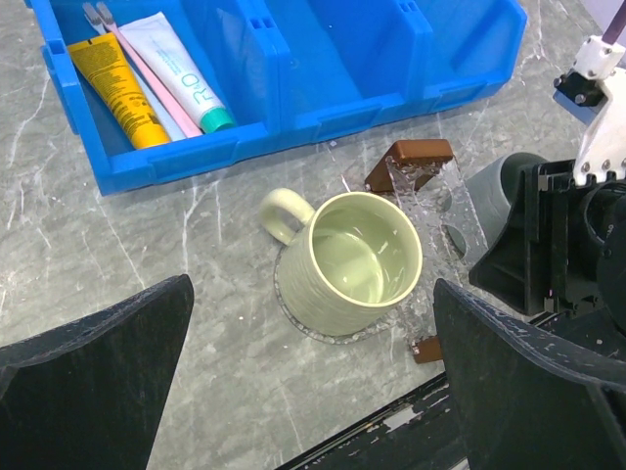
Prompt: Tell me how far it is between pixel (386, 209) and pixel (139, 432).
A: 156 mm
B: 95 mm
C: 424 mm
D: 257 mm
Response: D

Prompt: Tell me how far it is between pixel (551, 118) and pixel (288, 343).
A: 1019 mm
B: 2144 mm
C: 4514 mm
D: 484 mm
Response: D

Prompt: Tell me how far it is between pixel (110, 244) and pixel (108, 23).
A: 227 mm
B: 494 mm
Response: A

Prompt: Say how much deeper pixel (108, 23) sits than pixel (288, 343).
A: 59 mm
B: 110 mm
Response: A

